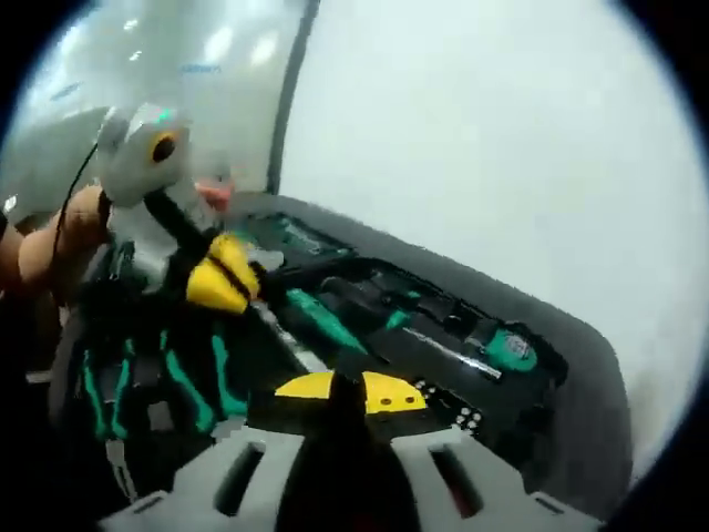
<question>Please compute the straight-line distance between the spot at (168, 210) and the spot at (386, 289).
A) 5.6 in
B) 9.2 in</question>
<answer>B</answer>
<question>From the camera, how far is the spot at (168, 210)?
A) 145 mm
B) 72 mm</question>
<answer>A</answer>
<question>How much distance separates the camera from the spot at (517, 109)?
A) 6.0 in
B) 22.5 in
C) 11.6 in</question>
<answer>C</answer>
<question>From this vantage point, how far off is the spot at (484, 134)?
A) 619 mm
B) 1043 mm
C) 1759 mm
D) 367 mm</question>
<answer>D</answer>
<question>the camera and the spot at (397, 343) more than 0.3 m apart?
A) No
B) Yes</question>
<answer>A</answer>
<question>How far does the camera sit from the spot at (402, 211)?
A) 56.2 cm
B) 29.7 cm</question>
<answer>A</answer>
